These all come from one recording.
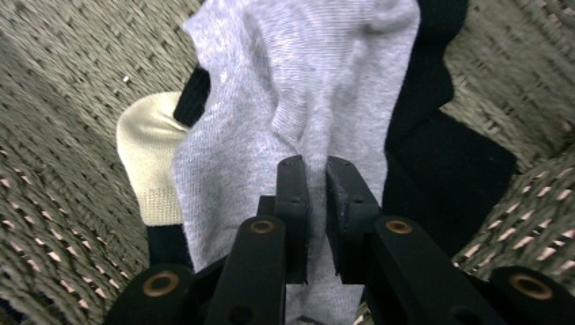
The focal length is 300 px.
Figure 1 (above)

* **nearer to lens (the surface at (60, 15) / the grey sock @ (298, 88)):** The grey sock @ (298, 88).
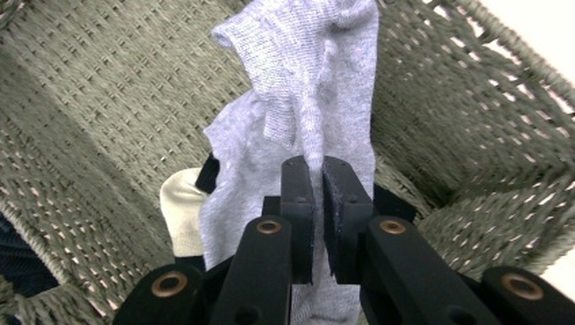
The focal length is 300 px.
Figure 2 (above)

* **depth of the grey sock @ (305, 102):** 105 millimeters.
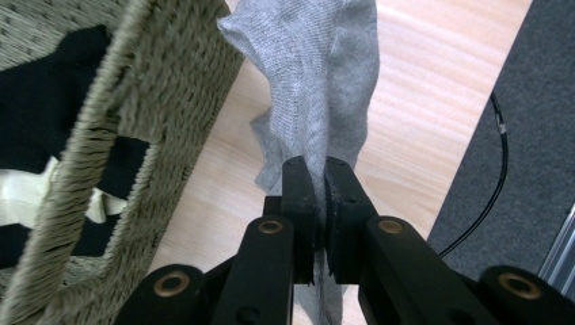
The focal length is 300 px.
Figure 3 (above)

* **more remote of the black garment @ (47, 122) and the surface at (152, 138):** The black garment @ (47, 122).
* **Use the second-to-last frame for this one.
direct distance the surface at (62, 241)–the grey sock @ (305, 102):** 205 millimeters.
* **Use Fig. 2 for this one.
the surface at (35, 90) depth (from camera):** 260 millimeters.
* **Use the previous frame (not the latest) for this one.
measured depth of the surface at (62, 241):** 204 millimeters.
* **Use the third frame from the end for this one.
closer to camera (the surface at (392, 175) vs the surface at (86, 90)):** The surface at (392, 175).
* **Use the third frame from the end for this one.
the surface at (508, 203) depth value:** 146 millimeters.
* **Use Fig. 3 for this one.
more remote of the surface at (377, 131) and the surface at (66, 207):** The surface at (377, 131).
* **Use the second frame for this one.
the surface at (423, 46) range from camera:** 168 millimeters.
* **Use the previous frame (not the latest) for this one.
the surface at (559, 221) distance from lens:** 127 millimeters.
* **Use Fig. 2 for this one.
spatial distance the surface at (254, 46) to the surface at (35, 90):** 265 millimeters.
